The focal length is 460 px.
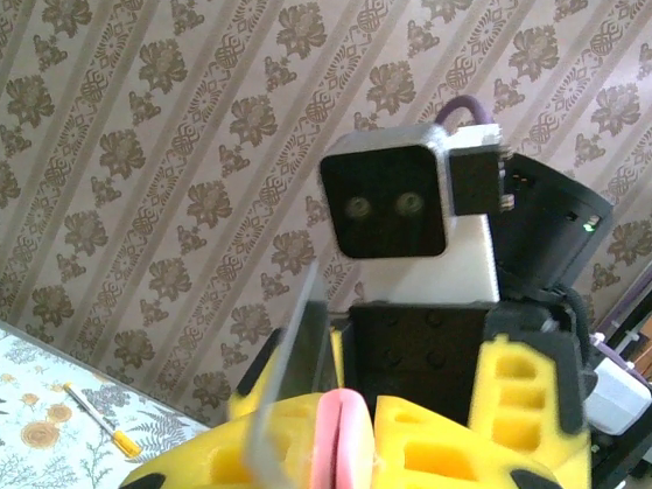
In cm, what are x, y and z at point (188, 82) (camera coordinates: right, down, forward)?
(-18.8, -22.2, 62.5)

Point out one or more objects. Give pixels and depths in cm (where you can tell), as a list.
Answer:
- clear plastic strip (289, 383)
- small orange-tipped stick (98, 421): 58.7 cm

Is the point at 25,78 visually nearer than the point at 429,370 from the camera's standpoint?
No

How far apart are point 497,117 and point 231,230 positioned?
41.1 cm

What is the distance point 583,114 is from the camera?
0.63 meters

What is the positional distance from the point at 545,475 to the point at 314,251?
0.62 meters

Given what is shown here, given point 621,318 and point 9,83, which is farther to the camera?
point 621,318

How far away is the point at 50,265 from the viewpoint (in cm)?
69.4

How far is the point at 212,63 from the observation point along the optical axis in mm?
619

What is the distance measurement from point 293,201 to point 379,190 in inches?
20.22

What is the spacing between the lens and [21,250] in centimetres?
68.9

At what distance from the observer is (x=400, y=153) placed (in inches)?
5.72

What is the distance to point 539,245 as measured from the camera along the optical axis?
0.21 m

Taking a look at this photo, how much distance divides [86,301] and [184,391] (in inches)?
8.29

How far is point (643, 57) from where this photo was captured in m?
0.61

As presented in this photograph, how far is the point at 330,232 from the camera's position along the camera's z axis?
2.203 ft

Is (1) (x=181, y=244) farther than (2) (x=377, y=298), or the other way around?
(1) (x=181, y=244)

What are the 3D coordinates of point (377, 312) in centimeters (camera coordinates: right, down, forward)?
(1.9, 2.5, 16.7)
